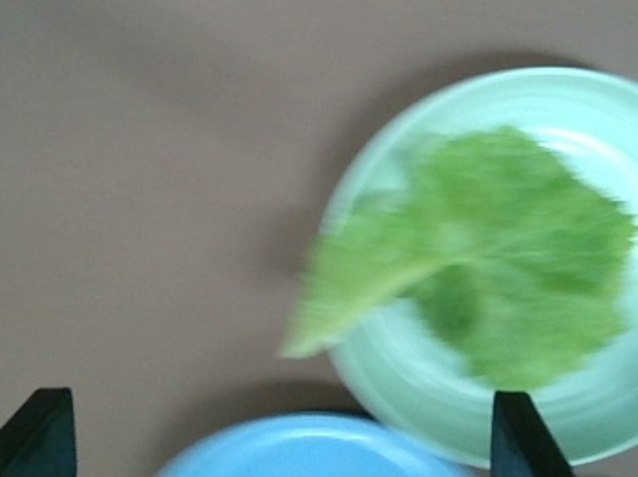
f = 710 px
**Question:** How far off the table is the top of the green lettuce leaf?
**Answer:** Approx. 0.049 meters

